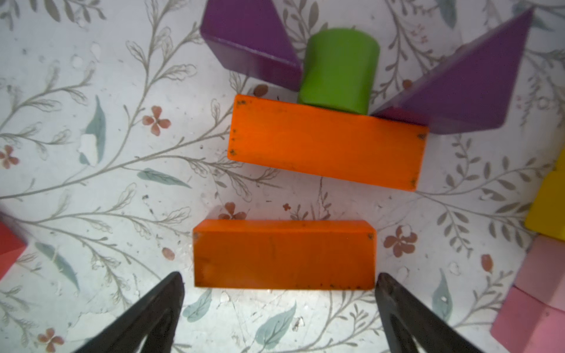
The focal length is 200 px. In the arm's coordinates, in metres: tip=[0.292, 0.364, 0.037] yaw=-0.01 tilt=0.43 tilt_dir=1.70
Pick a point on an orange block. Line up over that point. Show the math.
Orange block: pixel (248, 254)
Spot straight below the gripper: (281, 285)
Offset right in the picture ≈ -0.016 m
Offset up in the picture ≈ 0.015 m
Picture right, in the arm's axes = (cos(yaw), sin(yaw)) = (cos(-0.01), sin(-0.01)) = (1.000, -0.010)
Picture up, in the arm's axes = (-sin(yaw), cos(yaw)) = (0.010, 1.000)
Move = offset right × picture right + offset up × picture up = -0.016 × (1.000, -0.010) + 0.015 × (0.010, 1.000) = (-0.016, 0.015) m
Target = tip + move = (0.292, 0.364) + (-0.016, 0.015) = (0.276, 0.379) m
Length of the move = √((-0.016)² + 0.015²) = 0.022 m
Already lined up (within 0.02 m)? 0.022 ≥ 0.02, so no
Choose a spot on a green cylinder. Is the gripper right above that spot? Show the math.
Green cylinder: pixel (342, 50)
Spot straight below the gripper: (281, 285)
Offset right in the picture ≈ 0.025 m
Offset up in the picture ≈ 0.100 m
Picture right, in the arm's axes = (cos(yaw), sin(yaw)) = (cos(-0.01), sin(-0.01)) = (1.000, -0.010)
Picture up, in the arm's axes = (-sin(yaw), cos(yaw)) = (0.010, 1.000)
Move = offset right × picture right + offset up × picture up = 0.025 × (1.000, -0.010) + 0.100 × (0.010, 1.000) = (0.026, 0.100) m
Target = tip + move = (0.292, 0.364) + (0.026, 0.100) = (0.318, 0.464) m
Length of the move = √(0.026² + 0.100²) = 0.103 m
Lined up (within 0.02 m)? 0.103 ≥ 0.02, so no
